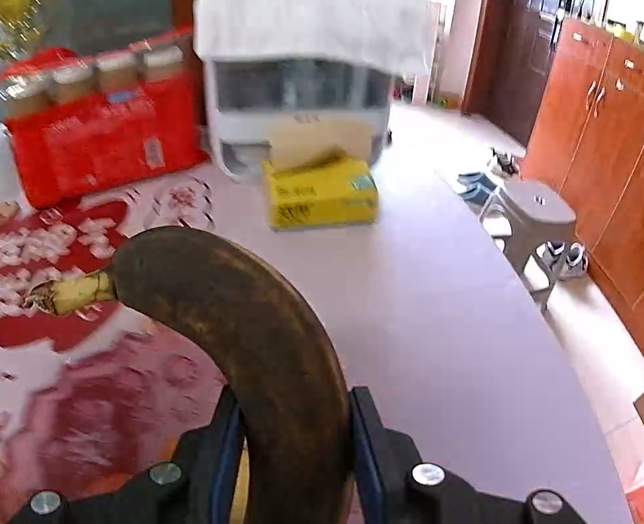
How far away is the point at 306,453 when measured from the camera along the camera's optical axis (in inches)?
3.71

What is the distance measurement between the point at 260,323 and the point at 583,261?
6.415 ft

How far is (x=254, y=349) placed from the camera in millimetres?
103

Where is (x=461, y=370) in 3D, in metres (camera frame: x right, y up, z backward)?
(0.137, -0.103, -0.366)

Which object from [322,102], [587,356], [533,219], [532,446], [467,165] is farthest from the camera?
[467,165]

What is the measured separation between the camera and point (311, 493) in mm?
93

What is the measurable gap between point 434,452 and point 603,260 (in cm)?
174.4

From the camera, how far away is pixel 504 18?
97.37 inches

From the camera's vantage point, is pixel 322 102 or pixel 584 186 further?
pixel 584 186

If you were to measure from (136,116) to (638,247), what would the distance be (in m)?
1.810

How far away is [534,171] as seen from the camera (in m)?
1.973

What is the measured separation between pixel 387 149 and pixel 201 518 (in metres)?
0.679

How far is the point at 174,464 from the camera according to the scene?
0.247 ft

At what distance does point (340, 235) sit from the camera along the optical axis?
1.638 ft

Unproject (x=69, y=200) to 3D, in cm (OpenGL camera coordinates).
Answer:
(-38.7, 10.3, -53.2)

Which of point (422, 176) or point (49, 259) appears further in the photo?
point (422, 176)

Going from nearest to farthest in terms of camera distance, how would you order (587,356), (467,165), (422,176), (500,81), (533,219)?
(422,176) → (533,219) → (587,356) → (467,165) → (500,81)

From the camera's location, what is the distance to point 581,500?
0.263 metres

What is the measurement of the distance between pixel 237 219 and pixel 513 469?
0.424 meters

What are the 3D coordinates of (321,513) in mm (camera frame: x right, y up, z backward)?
(1, -66, -92)

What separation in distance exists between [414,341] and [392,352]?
0.093 feet

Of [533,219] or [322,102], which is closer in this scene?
[322,102]

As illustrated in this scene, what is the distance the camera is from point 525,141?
2.597m
